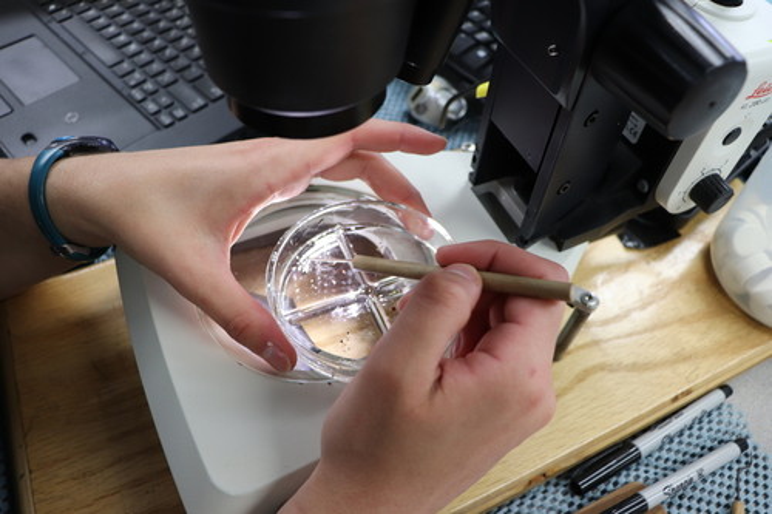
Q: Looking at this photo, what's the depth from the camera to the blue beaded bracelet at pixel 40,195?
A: It's 50.6 cm away.
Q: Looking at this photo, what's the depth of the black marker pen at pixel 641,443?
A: It's 51.8 cm away.
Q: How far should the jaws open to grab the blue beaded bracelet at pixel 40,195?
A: It measures about 6.7 cm.
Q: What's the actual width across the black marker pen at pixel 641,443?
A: Around 1.1 cm, I'd say.
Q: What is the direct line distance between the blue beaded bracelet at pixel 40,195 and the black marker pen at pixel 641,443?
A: Straight line: 36.0 cm.
